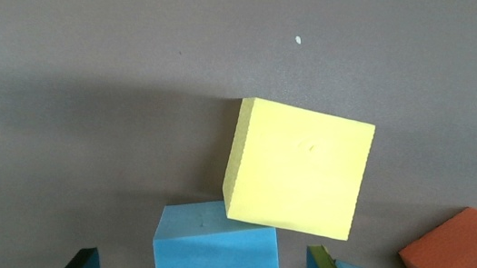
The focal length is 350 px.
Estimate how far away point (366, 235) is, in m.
0.23
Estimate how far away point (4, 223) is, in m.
0.22
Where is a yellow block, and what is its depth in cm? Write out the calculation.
Location: (295, 166)
Edge pixels: (282, 227), (309, 110)
Size in pixels = sqrt((309 - 282)**2 + (227 - 110)**2) = 120 px
True size ~ 5.8 cm
Distance from the camera = focal length * true size / size in pixels = 350 * 5.8 / 120 = 16.9 cm
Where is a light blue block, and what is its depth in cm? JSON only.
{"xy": [217, 262], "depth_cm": 17.2}
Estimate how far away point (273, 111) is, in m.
0.17
